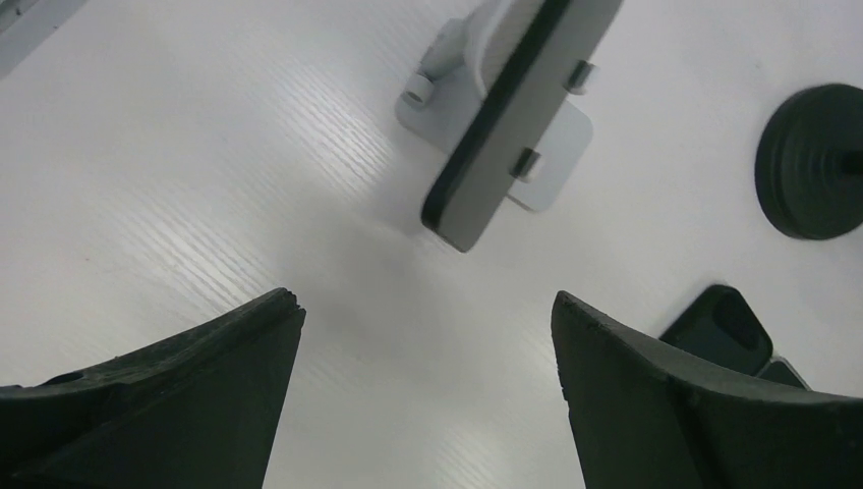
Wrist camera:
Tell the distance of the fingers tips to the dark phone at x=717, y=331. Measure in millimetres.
260 mm

